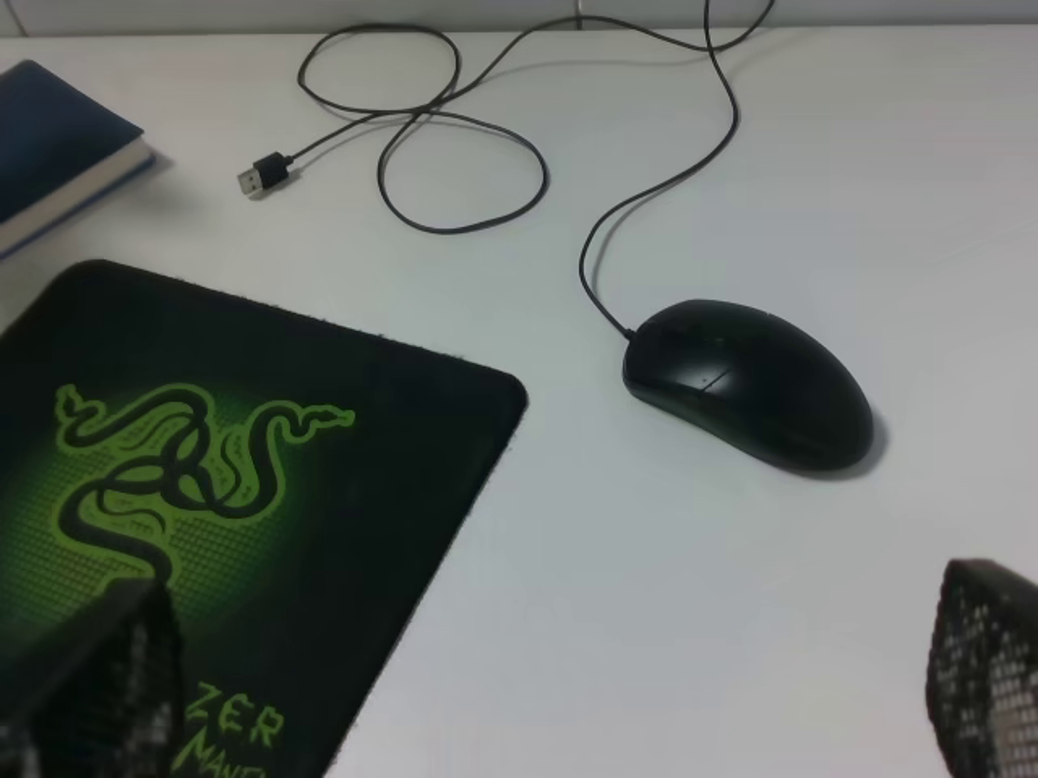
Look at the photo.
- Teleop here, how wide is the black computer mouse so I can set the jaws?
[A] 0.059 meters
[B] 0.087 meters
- [A] 0.059 meters
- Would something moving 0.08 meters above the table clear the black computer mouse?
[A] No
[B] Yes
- [B] Yes
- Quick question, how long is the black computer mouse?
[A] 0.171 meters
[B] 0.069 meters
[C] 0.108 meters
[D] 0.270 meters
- [C] 0.108 meters
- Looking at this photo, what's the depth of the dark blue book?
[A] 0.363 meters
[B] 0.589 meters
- [B] 0.589 meters
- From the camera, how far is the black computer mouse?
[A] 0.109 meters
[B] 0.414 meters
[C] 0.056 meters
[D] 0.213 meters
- [B] 0.414 meters
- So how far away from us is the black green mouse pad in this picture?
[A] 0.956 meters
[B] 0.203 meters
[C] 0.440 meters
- [C] 0.440 meters
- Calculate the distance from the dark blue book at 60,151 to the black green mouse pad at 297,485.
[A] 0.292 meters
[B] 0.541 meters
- [A] 0.292 meters
